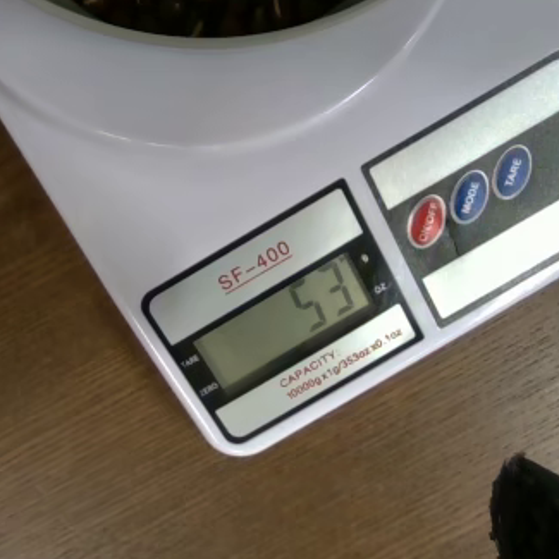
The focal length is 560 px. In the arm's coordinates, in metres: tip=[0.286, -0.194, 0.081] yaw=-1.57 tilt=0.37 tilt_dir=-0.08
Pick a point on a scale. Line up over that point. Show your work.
Scale: at (331, 181)
Where the gripper would land: (231, 378)
Offset right in the image ≈ 0.027 m
Offset up in the image ≈ 0.058 m
Image right, in the arm's axes = (cos(yaw), sin(yaw)) = (cos(-1.57), sin(-1.57)) = (0.001, -1.000)
Image up, in the arm's axes = (-sin(yaw), cos(yaw)) = (1.000, 0.001)
Move = offset right * image right + offset up * image up = 0.027 * (0.001, -1.000) + 0.058 * (1.000, 0.001) = (0.058, -0.027) m
New position = tip + move = (0.286, -0.194) + (0.058, -0.027) = (0.344, -0.221) m
Length of the move = sqrt(0.058^2 + (-0.027)^2) = 0.064 m
Lined up to begin with (within 0.02 m)? 0.064 >= 0.02, so no
